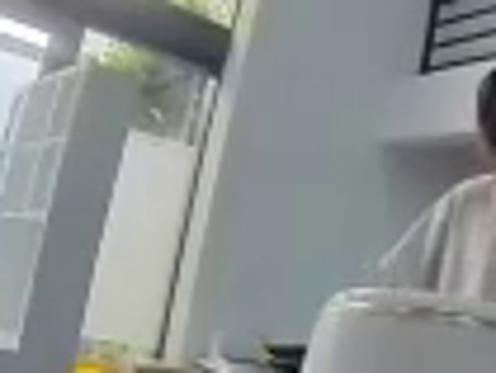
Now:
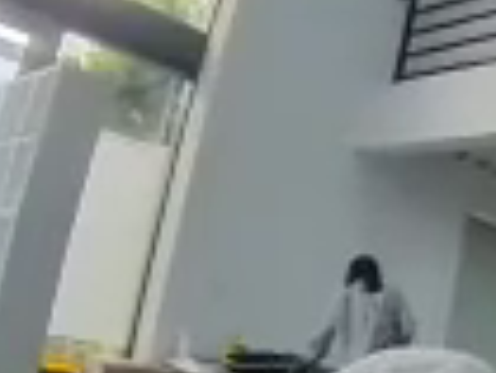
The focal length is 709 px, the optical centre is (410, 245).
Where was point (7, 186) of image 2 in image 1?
[34, 189]
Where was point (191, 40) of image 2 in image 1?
[213, 35]
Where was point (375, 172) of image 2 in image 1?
[403, 166]
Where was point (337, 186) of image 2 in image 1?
[365, 181]
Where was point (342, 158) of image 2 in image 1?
[369, 152]
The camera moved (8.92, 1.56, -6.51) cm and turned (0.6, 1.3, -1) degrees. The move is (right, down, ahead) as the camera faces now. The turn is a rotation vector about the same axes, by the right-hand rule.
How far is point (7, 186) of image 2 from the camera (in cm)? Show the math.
In image 1: (34, 189)
Lens distortion: too large to triangulate
Estimated depth ≈ 283.2 cm
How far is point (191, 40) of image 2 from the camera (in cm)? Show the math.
In image 1: (213, 35)
Lens distortion: too large to triangulate
Estimated depth ≈ 420.5 cm
